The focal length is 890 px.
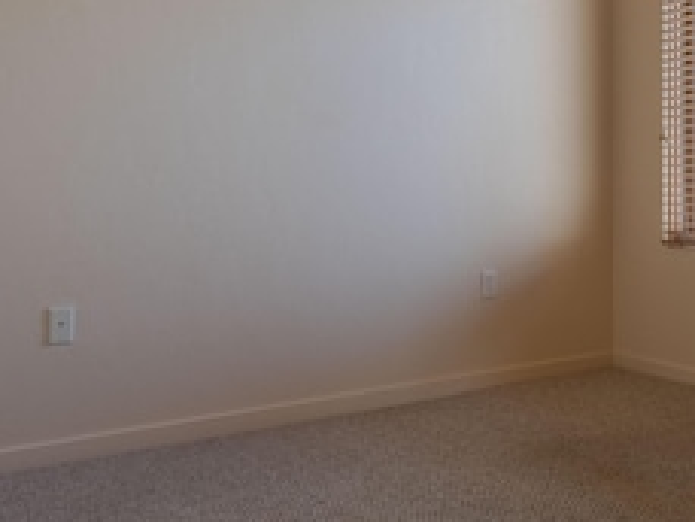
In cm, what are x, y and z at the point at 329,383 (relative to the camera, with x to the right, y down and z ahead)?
(-4, 44, 340)

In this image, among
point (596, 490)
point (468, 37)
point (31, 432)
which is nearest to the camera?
point (596, 490)

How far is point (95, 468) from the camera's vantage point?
2.92m

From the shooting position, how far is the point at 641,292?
3819mm

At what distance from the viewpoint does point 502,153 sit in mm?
3658

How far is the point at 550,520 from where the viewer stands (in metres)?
2.30

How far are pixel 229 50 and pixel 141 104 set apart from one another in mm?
357

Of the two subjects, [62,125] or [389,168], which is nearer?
[62,125]

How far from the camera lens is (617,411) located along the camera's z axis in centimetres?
329

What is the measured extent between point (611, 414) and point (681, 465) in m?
0.60

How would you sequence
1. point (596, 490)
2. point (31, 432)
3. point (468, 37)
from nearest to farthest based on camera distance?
point (596, 490) → point (31, 432) → point (468, 37)

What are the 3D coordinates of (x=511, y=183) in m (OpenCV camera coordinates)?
(0.70, -0.33, 3.69)

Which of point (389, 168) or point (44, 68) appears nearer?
point (44, 68)

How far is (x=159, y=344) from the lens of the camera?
3.11 m

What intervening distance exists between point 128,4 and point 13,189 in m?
0.68

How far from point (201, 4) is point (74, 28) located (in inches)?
16.6

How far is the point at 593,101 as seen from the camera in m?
3.85

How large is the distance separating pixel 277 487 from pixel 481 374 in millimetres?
1261

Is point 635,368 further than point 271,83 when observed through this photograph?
Yes

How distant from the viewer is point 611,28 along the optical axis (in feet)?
12.7

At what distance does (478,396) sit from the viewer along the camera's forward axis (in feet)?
11.8

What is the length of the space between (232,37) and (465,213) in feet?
3.80

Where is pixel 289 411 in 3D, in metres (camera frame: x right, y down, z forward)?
(-0.18, 0.52, 3.33)
